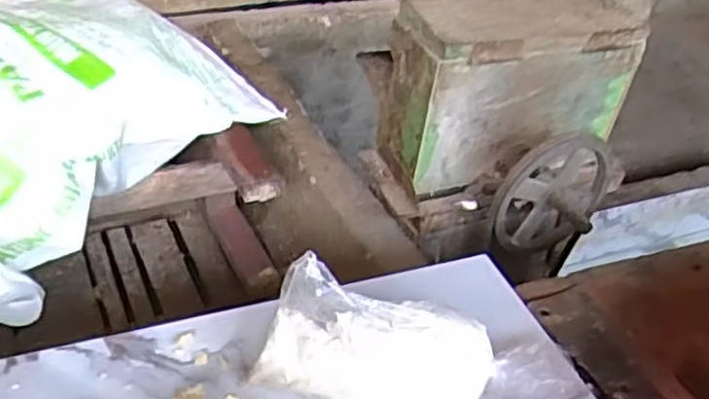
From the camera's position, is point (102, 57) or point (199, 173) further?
point (199, 173)

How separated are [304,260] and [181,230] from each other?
31.85 inches

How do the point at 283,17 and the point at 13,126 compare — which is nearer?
the point at 13,126

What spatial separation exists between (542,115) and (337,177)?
321mm

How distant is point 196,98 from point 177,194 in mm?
175

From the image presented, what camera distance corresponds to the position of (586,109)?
3.630 feet

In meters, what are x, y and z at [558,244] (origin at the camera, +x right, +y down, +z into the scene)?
(0.320, 0.071, 1.161)

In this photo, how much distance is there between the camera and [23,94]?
92.7 cm

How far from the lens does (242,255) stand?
1.204 meters

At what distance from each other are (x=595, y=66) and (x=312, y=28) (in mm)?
788

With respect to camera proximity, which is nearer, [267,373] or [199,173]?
[267,373]

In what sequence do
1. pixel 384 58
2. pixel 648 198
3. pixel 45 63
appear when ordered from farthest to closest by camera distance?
1. pixel 648 198
2. pixel 384 58
3. pixel 45 63

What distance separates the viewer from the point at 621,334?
0.642 meters

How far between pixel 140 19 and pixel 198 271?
0.394 meters

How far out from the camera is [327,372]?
0.541m

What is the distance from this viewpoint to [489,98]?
1.019m

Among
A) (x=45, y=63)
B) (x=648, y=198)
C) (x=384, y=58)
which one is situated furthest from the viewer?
(x=648, y=198)

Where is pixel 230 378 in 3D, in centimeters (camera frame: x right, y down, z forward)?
(-9.6, 13.9, 57.5)

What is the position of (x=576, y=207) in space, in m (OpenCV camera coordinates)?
(0.315, 0.012, 1.053)

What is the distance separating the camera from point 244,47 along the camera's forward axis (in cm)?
146.5

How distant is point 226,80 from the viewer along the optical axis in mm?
1177

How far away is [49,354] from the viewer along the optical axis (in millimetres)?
581

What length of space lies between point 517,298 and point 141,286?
0.699 meters
